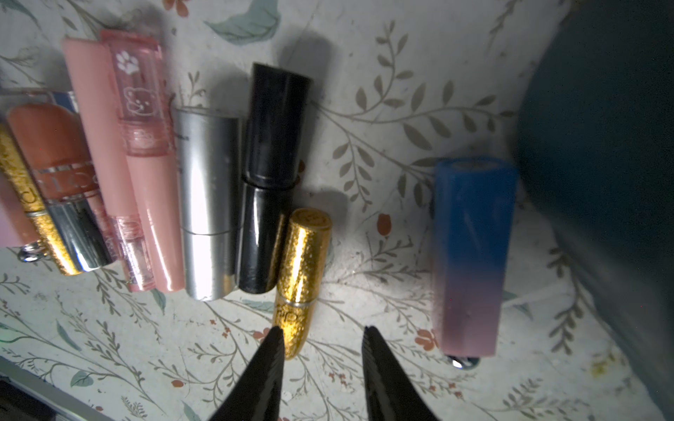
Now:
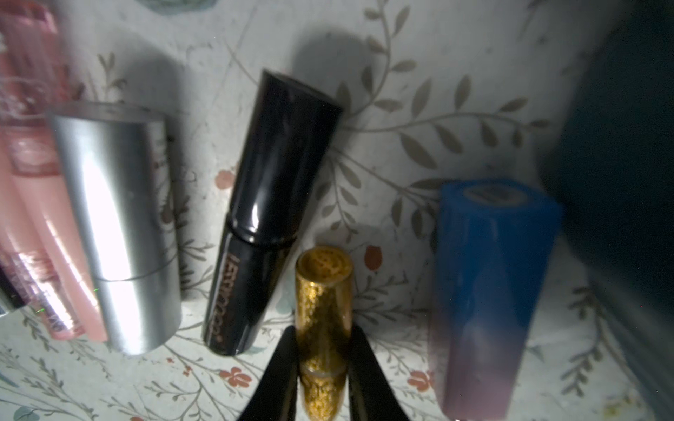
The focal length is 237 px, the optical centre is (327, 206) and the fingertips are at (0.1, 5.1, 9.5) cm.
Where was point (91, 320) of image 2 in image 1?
[161, 277]
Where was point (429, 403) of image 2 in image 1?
[435, 363]
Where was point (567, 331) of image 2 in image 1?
[549, 289]
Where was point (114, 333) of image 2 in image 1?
[191, 280]
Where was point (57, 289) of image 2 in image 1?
[140, 248]
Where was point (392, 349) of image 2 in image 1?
[401, 309]
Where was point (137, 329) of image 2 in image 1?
[209, 277]
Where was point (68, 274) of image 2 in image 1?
[150, 236]
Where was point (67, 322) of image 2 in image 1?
[143, 278]
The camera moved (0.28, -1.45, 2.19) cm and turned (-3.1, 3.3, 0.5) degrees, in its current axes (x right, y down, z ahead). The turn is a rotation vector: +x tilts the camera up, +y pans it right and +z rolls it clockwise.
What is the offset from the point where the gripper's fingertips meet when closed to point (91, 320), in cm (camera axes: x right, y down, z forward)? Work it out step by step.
Same point in image 1: (161, 277)
Lens distortion: small
Without the rotation = (161, 277) rotated by (3.1, -3.3, -0.5) degrees = (143, 268)
Parallax in x = 143 - 91 = 52 px
Pixels from centre = 143 - 327 = -184 px
Depth = (focal length × move right - pixels from centre × move ahead) / parallax = (237 × 0.28 - (-184) × 2.19) / 52 = (66.36 - (-402.96)) / 52 = 469.32 / 52 = 9.0 cm
Right of the camera ≈ -9.0 cm
Down from the camera ≈ 4.1 cm
Offset = (right, down, depth) - fingertips = (-9.0, 4.1, 9.0) - (0.1, 5.1, 9.5) = (-9.1, -1.0, -0.5) cm
Between the fingers? no
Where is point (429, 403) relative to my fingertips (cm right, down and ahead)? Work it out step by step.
Same point in image 1: (435, 363)
Lens distortion: small
Without the rotation = (435, 363) rotated by (3.1, -3.3, -0.5) degrees = (417, 341)
Parallax in y = 341 - 403 = -62 px
Pixels from centre = 341 - 206 = 135 px
Depth = (focal length × move down - pixels from centre × move ahead) / parallax = (237 × (-1.45) - 135 × 2.19) / (-62) = (-343.65 - 295.65) / (-62) = -639.3 / (-62) = 10.3 cm
Right of the camera ≈ 4.5 cm
Down from the camera ≈ 8.0 cm
Offset = (right, down, depth) - fingertips = (4.5, 8.0, 10.3) - (0.1, 5.1, 9.5) = (4.4, 2.9, 0.8) cm
Between the fingers? no
